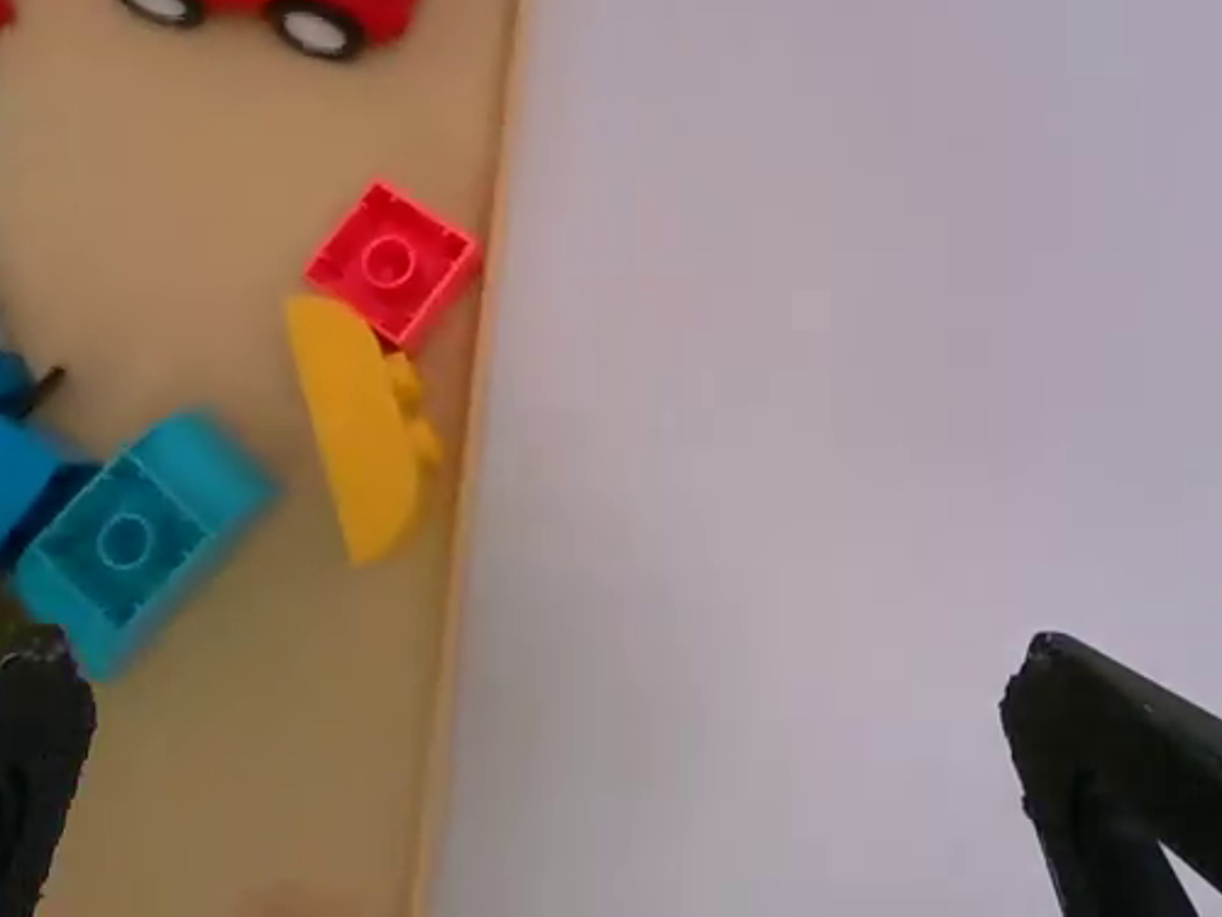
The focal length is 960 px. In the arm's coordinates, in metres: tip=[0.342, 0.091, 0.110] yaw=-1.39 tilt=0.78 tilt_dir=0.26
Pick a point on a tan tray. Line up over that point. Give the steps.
Tan tray: pixel (326, 773)
Going straight down, the gripper lands at: (585, 666)
Offset right in the picture ≈ -0.064 m
Offset up in the picture ≈ -0.025 m
Picture right, in the arm's axes = (cos(yaw), sin(yaw)) = (cos(-1.39), sin(-1.39)) = (0.180, -0.984)
Picture up, in the arm's axes = (-sin(yaw), cos(yaw)) = (0.984, 0.180)
Move = offset right · picture right + offset up · picture up = -0.064 · (0.180, -0.984) + (-0.025) · (0.984, 0.180) = (-0.036, 0.058) m
Goal = tip + move = (0.342, 0.091) + (-0.036, 0.058) = (0.306, 0.149) m
Distance to move = √((-0.036)² + 0.058²) = 0.068 m
Lined up before the move (within 0.02 m)? 0.068 ≥ 0.02, so no
